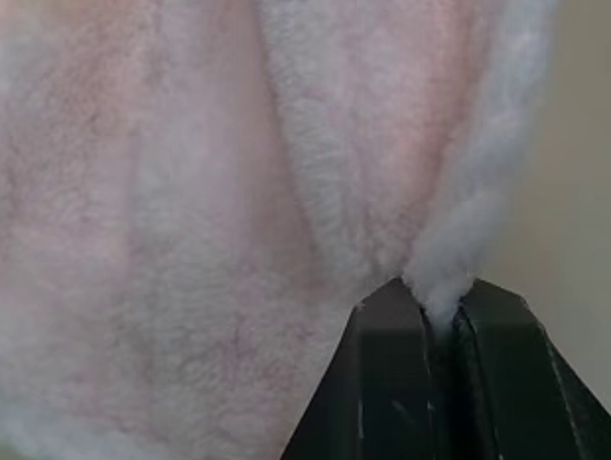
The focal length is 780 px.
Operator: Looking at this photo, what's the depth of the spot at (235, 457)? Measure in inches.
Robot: 3.7 in
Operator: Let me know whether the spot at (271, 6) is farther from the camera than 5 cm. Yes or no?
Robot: Yes
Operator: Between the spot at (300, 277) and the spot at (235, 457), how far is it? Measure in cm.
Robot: 2.3 cm
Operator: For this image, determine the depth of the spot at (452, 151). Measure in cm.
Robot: 9.0 cm
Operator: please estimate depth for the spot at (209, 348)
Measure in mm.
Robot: 98 mm
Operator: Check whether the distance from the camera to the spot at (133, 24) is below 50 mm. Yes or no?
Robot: No
